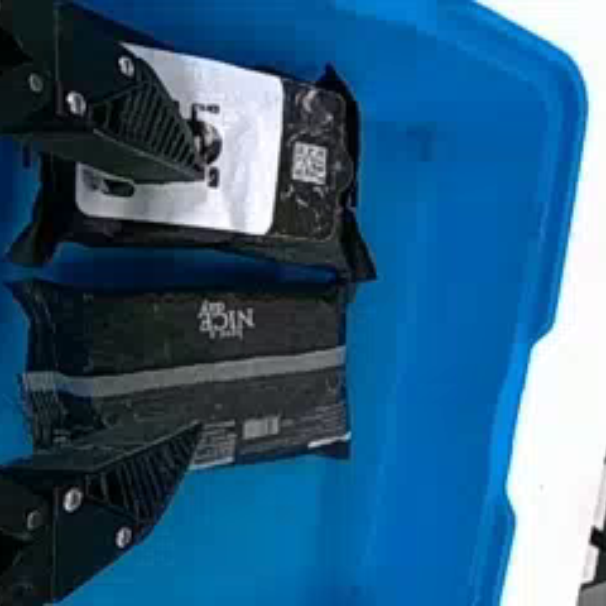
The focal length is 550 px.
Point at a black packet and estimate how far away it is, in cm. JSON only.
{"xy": [150, 362], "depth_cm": 19.4}
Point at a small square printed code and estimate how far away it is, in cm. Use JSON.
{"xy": [309, 155], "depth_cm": 20.3}
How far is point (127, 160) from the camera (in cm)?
14.2
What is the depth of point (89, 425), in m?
0.19
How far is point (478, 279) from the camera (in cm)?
26.0
